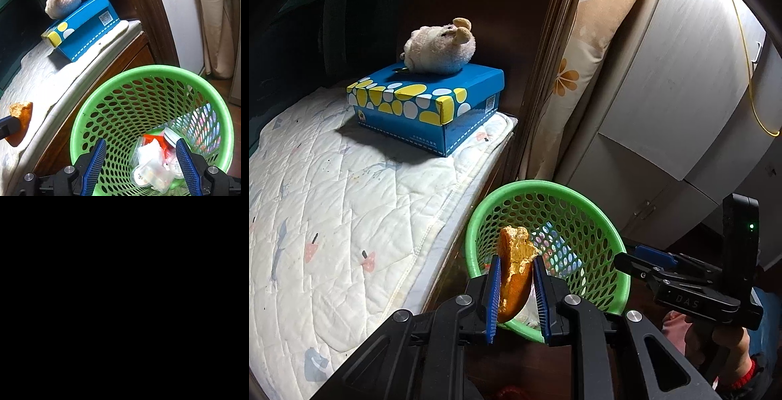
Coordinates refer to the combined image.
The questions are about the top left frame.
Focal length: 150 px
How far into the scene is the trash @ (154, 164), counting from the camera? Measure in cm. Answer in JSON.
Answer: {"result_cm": 32.9}
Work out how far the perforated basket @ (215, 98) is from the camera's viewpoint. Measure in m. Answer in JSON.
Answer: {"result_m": 0.193}
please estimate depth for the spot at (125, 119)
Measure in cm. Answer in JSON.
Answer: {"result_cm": 36.4}
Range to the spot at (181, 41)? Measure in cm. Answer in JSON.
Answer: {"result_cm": 47.5}
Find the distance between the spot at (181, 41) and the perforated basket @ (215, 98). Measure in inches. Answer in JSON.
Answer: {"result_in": 14.2}
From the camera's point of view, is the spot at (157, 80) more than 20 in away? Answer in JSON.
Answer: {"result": false}
